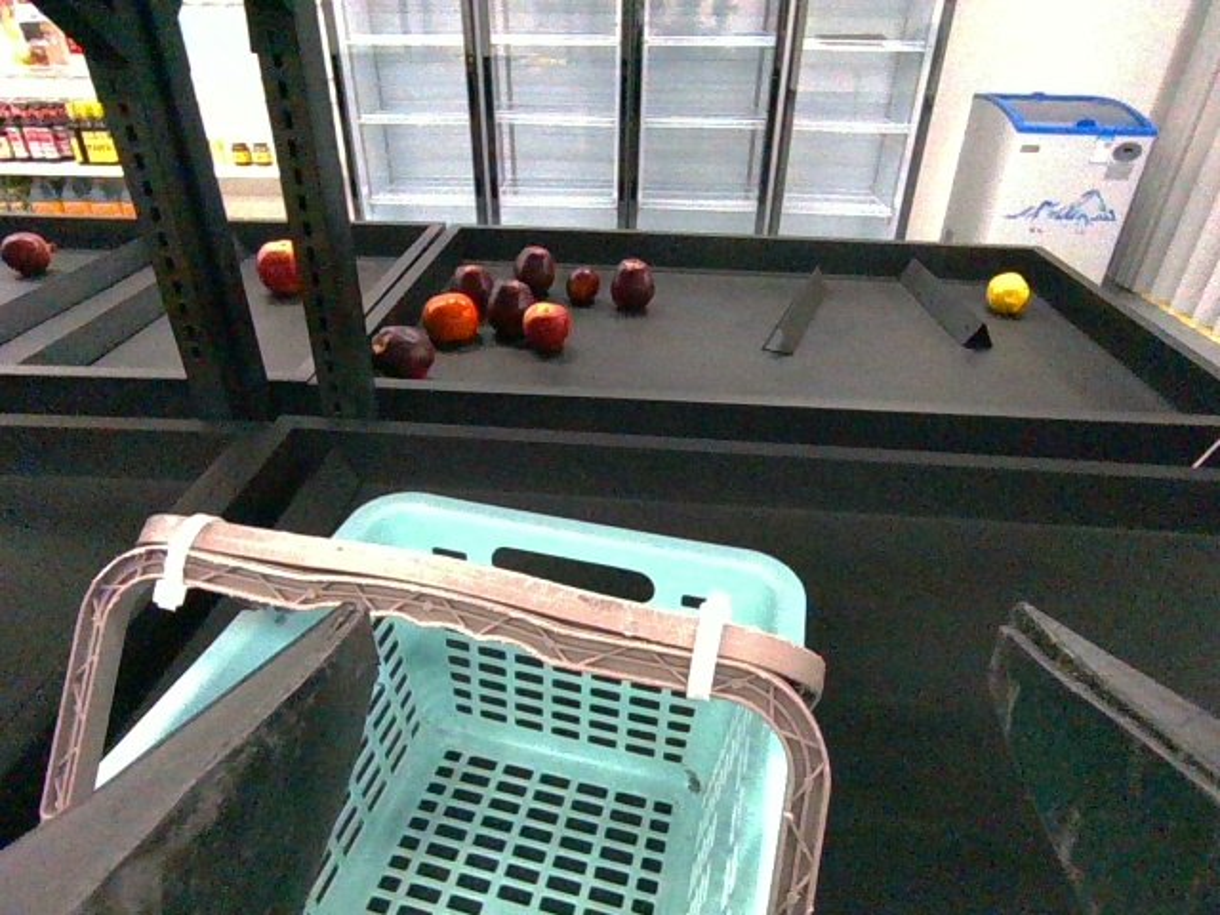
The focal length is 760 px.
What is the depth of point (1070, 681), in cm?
8.4
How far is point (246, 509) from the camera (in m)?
0.741
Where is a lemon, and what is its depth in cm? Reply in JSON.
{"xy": [1005, 290], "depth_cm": 135.0}
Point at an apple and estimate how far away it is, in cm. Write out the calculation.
Pixel: (548, 323)
Edges: (546, 304), (546, 351)
Size in pixels = 351 - 304 = 47 px
Real size ≈ 7.6 cm
Depth = focal length · real size / size in pixels = 760 · 7.6 / 47 = 122.9 cm
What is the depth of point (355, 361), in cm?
83.1
